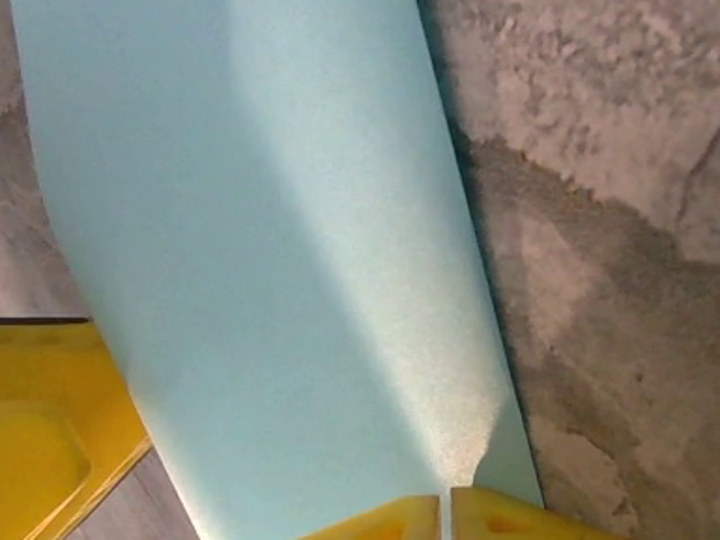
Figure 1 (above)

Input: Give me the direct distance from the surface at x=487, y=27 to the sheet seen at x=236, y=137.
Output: ~4.4cm
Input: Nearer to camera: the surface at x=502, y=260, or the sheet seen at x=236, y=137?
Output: Closer: the surface at x=502, y=260
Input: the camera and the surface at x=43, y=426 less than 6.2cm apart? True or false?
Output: false
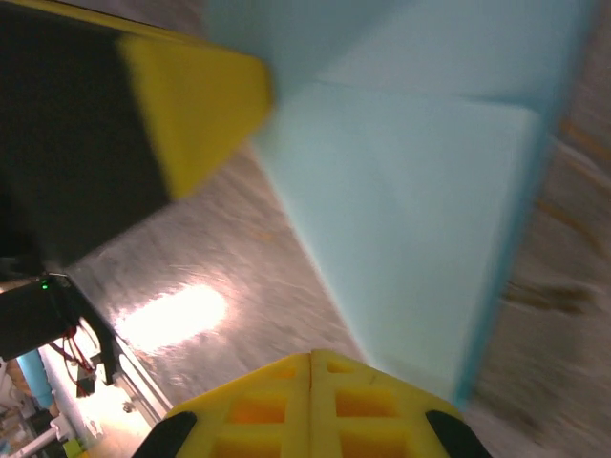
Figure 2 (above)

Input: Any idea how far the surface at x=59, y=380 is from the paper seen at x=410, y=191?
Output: Approximately 73.8cm.
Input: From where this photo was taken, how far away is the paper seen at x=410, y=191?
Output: 8.4cm from the camera.
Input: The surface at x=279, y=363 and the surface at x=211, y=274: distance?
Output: 8.5cm
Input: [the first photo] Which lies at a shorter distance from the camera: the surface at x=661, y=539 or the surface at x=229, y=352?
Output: The surface at x=661, y=539 is closer to the camera.
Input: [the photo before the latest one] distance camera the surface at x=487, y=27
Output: I'd estimate 6.5cm.
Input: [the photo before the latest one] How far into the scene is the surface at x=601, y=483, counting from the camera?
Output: Depth: 7.3cm.
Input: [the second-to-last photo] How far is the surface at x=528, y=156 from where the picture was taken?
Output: Depth: 6.6cm.
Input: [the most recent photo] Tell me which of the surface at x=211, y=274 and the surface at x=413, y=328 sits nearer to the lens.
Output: The surface at x=413, y=328.
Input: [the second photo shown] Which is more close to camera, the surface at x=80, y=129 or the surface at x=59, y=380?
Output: The nearer one is the surface at x=80, y=129.
